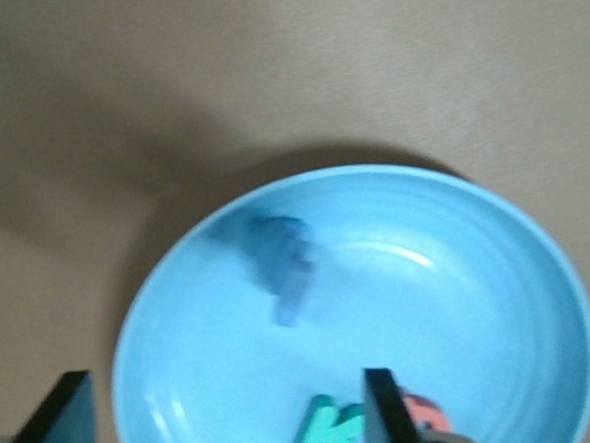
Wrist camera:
Input: how far is the blue plate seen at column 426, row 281 in front of gripper along the direction its pointing
Output: Along the tool axis, the blue plate sits beyond the tool tip by 8.2cm.
Input: Operator question: is the blue plate to the gripper's left in this view? Write 1 for yes and 0 for no.
Output: 0
Input: For the gripper to line up with the blue plate, what vertical move in the gripper frame is needed?
Output: In the gripper frame, the vertical correction needed to align with the blue plate is 0.5cm up.
